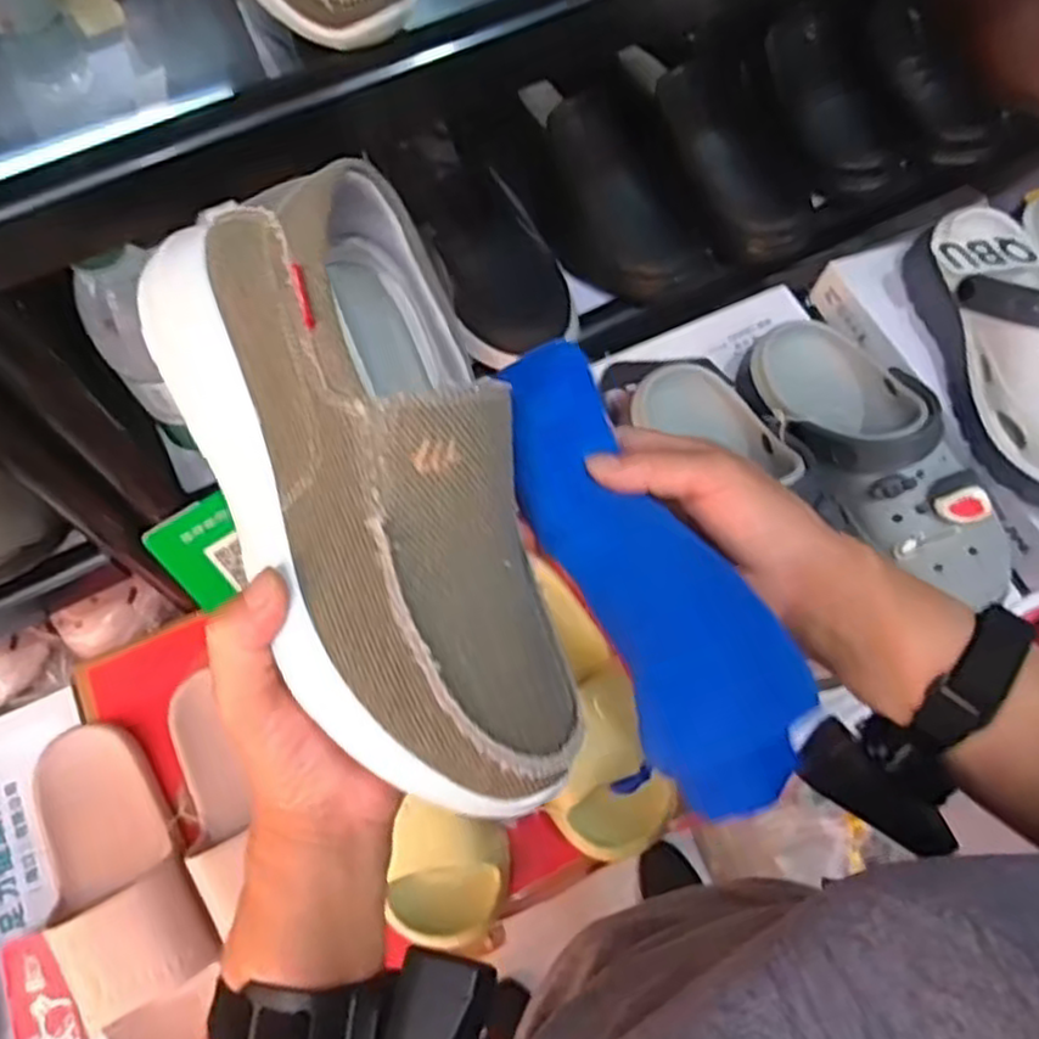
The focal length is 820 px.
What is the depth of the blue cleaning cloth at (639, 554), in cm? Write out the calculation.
Edges: (502, 371), (782, 792)
Real size across the view ~ 21.7 cm
Size in the image = sqrt((782 - 502)**2 + (792 - 371)**2) = 506 px
Depth = focal length * real size / size in the image = 820 * 21.7 / 506 = 35.2 cm
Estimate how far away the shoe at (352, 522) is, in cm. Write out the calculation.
Edges: (255, 198), (511, 820)
Real size across the view ~ 25.8 cm
Size in the image = sqrt((511 - 255)**2 + (820 - 198)**2) = 673 px
Depth = focal length * real size / size in the image = 820 * 25.8 / 673 = 31.4 cm
